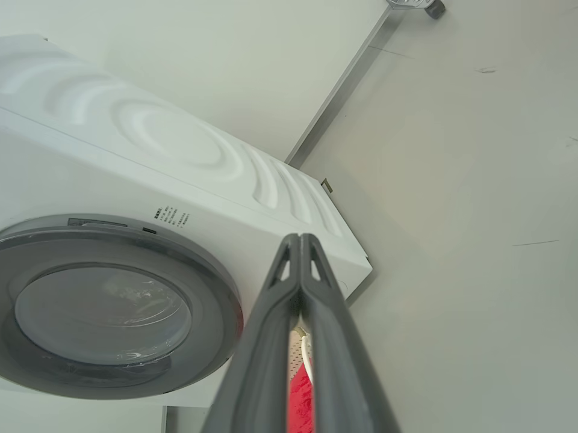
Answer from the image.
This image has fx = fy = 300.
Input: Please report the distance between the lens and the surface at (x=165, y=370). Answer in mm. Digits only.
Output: 601
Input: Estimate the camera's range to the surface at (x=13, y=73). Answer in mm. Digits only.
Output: 441
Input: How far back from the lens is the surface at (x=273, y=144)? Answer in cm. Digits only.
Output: 106.0
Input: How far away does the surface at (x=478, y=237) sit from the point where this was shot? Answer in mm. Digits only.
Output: 511
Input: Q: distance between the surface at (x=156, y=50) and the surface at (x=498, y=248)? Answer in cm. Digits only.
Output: 96.1
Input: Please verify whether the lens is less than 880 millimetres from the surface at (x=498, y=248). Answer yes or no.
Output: Yes
